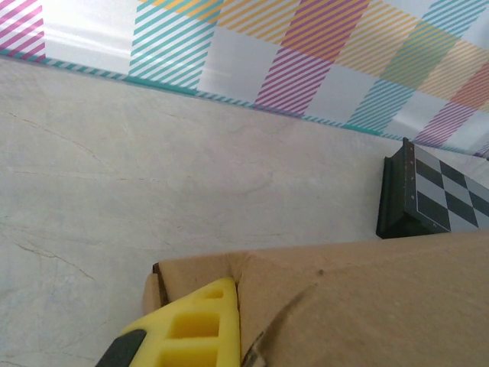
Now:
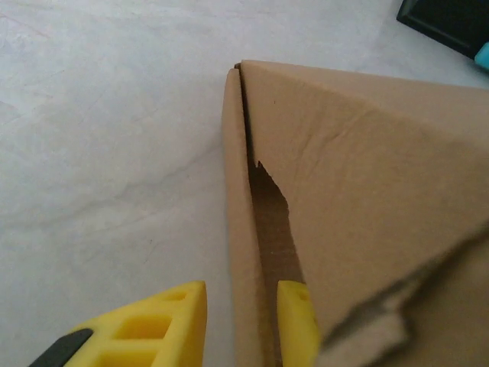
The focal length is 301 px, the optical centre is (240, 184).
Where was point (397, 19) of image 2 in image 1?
[376, 234]
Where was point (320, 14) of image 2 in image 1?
[319, 232]
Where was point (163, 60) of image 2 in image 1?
hidden
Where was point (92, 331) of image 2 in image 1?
on the gripper
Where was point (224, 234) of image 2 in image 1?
out of view
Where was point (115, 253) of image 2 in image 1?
out of view
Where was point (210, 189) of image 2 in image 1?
out of view
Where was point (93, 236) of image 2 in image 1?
out of view
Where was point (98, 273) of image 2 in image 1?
out of view
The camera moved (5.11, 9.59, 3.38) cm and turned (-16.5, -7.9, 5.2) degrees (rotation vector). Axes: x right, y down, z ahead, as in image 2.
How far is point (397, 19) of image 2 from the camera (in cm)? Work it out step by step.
In image 1: (376, 234)
Lens distortion: small
Without the rotation = (376, 234) rotated by (16.5, 7.9, -5.2) degrees = (430, 132)
Disparity in y = 132 - 19 = 113 px
Pixels from centre = 132 - 184 = -52 px
Depth = (focal length · move down - pixels from centre · move ahead) / disparity = (301 · 9.59 - (-52) · 3.38) / 113 = (2886.59 - (-175.76)) / 113 = 3062.35 / 113 = 27.1 cm
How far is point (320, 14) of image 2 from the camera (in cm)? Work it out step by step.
In image 1: (319, 232)
Lens distortion: small
Without the rotation = (319, 232) rotated by (16.5, 7.9, -5.2) degrees = (366, 135)
Disparity in y = 135 - 14 = 121 px
Pixels from centre = 135 - 184 = -49 px
Depth = (focal length · move down - pixels from centre · move ahead) / disparity = (301 · 9.59 - (-49) · 3.38) / 121 = (2886.59 - (-165.62)) / 121 = 3052.21 / 121 = 25.2 cm
